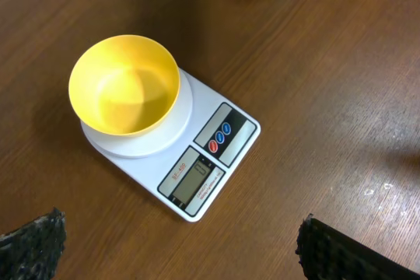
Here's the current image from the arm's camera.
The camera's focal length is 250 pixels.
Tell me which is closer to the gripper: the scale at (x=208, y=168) or the bowl at (x=123, y=85).
Answer:
The scale.
